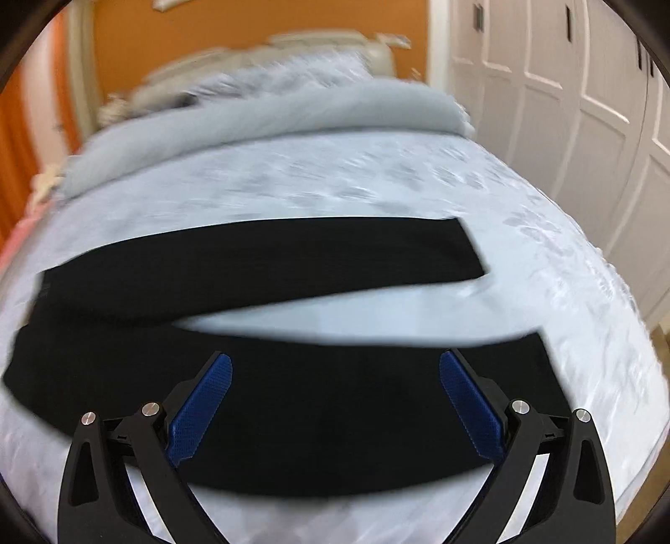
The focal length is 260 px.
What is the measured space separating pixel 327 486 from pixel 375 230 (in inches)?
11.41

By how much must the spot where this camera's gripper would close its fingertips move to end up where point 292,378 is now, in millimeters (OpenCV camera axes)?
(-38, 46, 80)

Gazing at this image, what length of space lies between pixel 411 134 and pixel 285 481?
83.4 centimetres

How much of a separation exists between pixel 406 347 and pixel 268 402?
0.434 feet

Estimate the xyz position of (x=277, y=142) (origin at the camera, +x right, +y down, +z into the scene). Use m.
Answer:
(-0.165, -0.391, 0.643)

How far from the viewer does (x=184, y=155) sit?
675mm

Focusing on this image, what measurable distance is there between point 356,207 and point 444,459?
0.349 meters

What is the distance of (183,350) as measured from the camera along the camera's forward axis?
0.222 meters

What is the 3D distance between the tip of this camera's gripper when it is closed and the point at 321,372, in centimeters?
9.4

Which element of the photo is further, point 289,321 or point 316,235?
point 316,235

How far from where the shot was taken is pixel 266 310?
0.265 m

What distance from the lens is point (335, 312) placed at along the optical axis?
0.860 feet

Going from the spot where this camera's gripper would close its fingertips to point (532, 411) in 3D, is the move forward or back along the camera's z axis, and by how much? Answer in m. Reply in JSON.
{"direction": "back", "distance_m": 0.071}

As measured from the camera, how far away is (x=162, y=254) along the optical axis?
1.019 ft

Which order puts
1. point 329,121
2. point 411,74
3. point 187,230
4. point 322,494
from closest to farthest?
point 322,494, point 187,230, point 329,121, point 411,74

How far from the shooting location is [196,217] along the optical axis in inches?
15.66

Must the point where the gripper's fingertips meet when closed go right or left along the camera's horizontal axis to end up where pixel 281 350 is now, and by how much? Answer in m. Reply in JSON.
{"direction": "left", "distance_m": 0.051}

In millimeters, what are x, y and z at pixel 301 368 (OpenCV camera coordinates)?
(-30, 75, 216)

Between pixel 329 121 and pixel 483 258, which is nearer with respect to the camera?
pixel 483 258

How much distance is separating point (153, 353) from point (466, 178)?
609mm

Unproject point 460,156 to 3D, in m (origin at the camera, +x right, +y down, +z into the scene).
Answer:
(0.324, -0.326, 0.566)

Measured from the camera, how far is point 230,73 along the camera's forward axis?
0.888 m

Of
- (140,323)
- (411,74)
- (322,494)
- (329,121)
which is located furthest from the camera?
(411,74)

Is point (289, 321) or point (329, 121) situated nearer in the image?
point (289, 321)

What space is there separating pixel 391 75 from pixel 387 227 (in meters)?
1.576

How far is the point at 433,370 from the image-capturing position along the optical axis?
8.20 inches

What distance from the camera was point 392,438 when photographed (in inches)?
6.76
